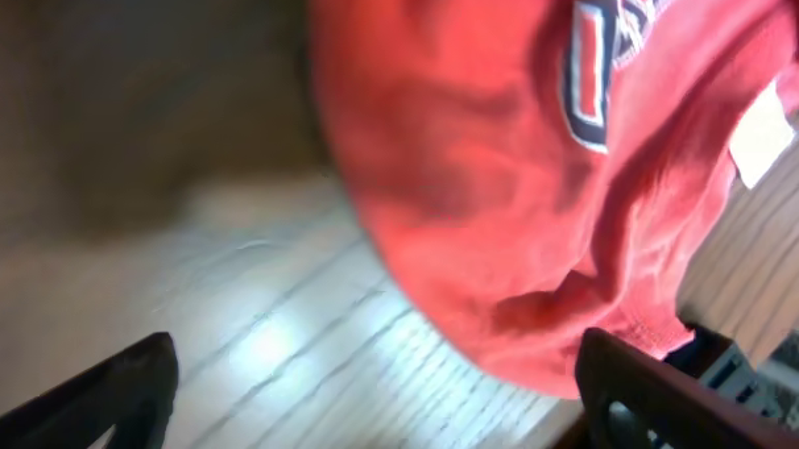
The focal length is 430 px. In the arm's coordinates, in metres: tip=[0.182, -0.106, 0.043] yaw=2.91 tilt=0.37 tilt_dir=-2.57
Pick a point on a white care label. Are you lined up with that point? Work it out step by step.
White care label: at (762, 137)
Where the gripper would land: (330, 284)
Error right in the picture ≈ 0.189 m
Error up in the picture ≈ 0.053 m
Picture right, in the arm's axes = (cos(yaw), sin(yaw)) = (cos(2.91), sin(2.91)) = (-0.973, 0.230)
Picture up, in the arm's axes = (-sin(yaw), cos(yaw)) = (-0.230, -0.973)
Move = error right × picture right + error up × picture up = 0.189 × (-0.973, 0.230) + 0.053 × (-0.230, -0.973) = (-0.196, -0.008) m
Target = tip + move = (0.182, -0.106) + (-0.196, -0.008) = (-0.014, -0.114) m
Length of the move = √((-0.196)² + (-0.008)²) = 0.196 m
Lined up (within 0.02 m)? 0.196 ≥ 0.02, so no
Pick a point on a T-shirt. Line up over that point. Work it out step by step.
T-shirt: at (537, 98)
Where the gripper would land: (330, 284)
Error right in the picture ≈ 0.073 m
Error up in the picture ≈ 0.065 m
Picture right, in the arm's axes = (cos(yaw), sin(yaw)) = (cos(2.91), sin(2.91)) = (-0.973, 0.230)
Picture up, in the arm's axes = (-sin(yaw), cos(yaw)) = (-0.230, -0.973)
Move = error right × picture right + error up × picture up = 0.073 × (-0.973, 0.230) + 0.065 × (-0.230, -0.973) = (-0.086, -0.046) m
Target = tip + move = (0.182, -0.106) + (-0.086, -0.046) = (0.096, -0.152) m
Length of the move = √((-0.086)² + (-0.046)²) = 0.098 m
Lined up before moving (within 0.02 m)? 0.098 ≥ 0.02, so no
